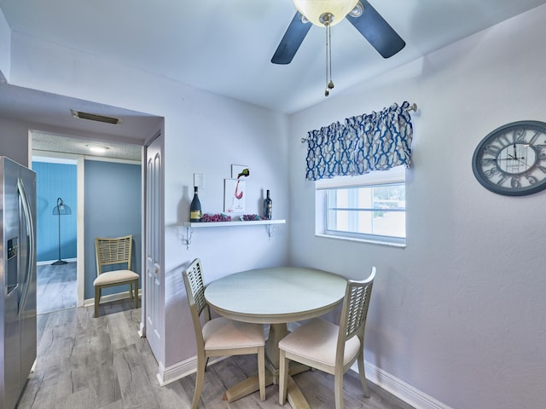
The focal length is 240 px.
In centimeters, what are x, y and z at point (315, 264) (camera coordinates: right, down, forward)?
(43, 62, 248)

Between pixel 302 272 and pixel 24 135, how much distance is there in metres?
2.75

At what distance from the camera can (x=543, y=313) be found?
4.02 ft

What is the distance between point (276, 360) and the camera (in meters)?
1.96

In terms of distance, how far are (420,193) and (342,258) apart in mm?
864

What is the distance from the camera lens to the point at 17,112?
6.12 feet

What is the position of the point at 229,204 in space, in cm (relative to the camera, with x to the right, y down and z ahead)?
(-42, 0, 230)

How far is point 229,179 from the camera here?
2293 mm

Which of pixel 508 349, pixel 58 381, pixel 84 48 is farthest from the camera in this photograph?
pixel 58 381

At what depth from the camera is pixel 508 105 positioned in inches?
52.6

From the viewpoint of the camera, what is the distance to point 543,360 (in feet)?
4.02

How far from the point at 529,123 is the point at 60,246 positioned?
7.81 meters

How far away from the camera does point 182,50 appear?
1.61 meters

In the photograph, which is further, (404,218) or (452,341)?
(404,218)

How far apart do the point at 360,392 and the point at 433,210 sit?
1.45 m

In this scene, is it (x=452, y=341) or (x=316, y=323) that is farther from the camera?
(x=316, y=323)

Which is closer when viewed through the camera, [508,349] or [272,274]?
[508,349]

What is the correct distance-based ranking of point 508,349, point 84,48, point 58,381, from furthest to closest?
point 58,381, point 84,48, point 508,349

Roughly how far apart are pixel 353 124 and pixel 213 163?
1.27 m

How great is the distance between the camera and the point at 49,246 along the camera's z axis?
552 cm

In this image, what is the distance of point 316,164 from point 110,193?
3176 mm

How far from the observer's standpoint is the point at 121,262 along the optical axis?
3602 mm

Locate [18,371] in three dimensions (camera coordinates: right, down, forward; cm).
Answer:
(-171, 112, 162)
